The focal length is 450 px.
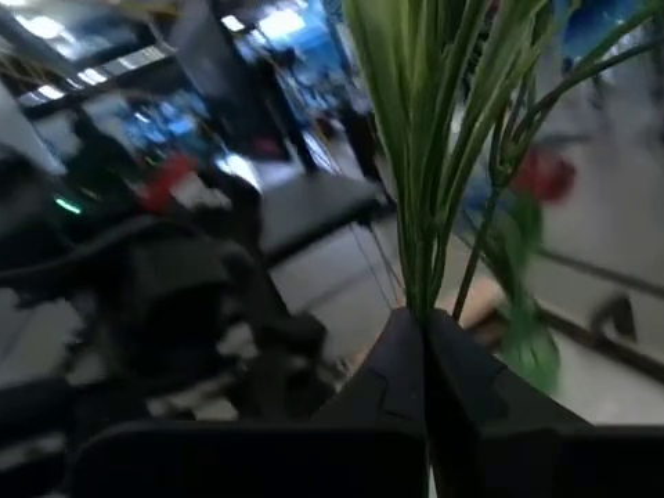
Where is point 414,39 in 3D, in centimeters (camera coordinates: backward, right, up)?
(-10.1, 1.9, 4.7)

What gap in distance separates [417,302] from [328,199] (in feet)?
3.52

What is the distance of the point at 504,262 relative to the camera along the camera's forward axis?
1.627 ft

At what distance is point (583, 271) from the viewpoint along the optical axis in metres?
2.01

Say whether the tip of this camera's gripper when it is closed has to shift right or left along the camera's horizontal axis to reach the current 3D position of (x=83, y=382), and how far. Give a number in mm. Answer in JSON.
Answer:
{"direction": "left", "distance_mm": 139}

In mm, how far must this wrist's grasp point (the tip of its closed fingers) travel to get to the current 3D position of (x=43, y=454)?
207

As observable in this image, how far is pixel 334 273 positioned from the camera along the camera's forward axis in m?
3.03

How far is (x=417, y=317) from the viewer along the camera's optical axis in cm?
9.9

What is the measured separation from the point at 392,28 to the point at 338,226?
0.98m

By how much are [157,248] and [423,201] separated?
0.616 ft

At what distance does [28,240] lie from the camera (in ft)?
0.83

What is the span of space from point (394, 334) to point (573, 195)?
3.00 metres

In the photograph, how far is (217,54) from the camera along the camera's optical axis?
1005 mm

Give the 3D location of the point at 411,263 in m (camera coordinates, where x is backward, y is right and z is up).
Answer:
(-0.109, 0.020, -0.004)

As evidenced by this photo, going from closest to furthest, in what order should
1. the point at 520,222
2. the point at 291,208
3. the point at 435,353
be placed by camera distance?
the point at 435,353, the point at 520,222, the point at 291,208

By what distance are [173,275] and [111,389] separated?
6.1cm

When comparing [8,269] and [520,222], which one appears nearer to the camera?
[8,269]

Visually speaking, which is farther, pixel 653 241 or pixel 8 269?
pixel 653 241

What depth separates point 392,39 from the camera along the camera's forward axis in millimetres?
102

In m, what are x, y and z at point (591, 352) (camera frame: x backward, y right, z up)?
(-0.575, 0.351, -0.140)

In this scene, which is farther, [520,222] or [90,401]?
[520,222]

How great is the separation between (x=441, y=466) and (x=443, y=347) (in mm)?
22

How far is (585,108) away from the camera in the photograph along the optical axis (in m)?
3.94

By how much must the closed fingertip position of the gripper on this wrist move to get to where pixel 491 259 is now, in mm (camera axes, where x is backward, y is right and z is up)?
(-397, 163, 7)

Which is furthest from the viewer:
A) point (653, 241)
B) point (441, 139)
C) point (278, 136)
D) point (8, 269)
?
point (653, 241)

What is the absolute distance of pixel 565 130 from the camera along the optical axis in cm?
370.1

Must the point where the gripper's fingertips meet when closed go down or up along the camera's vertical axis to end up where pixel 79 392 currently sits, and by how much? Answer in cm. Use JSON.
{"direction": "down", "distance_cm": 4.8}
